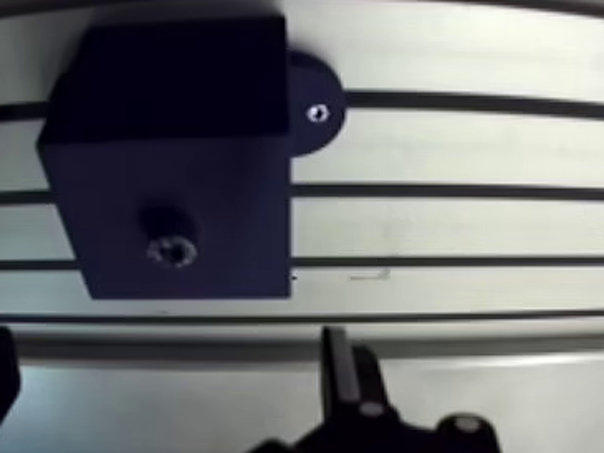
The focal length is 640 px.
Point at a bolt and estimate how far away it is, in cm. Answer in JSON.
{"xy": [171, 250], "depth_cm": 19.9}
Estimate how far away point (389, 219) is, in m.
0.297
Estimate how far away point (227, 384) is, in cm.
39.2
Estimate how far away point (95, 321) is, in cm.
36.4
